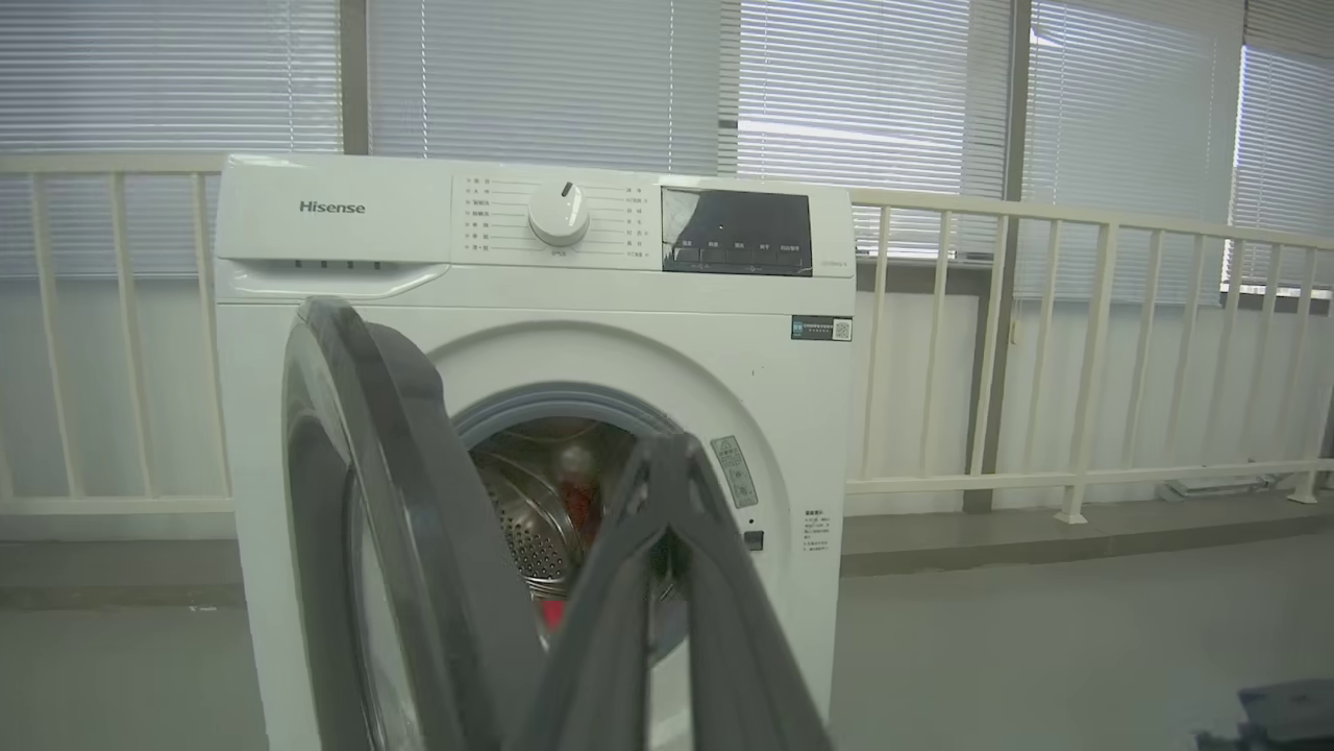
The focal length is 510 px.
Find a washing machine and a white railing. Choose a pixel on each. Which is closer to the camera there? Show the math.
Washing machine: pixel (609, 306), depth: about 47.8 cm
White railing: pixel (878, 486), depth: about 158.3 cm
Depths: 47.8 < 158.3
Answer: washing machine
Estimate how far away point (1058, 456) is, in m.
1.61
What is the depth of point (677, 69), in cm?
139.3
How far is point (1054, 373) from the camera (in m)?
1.58
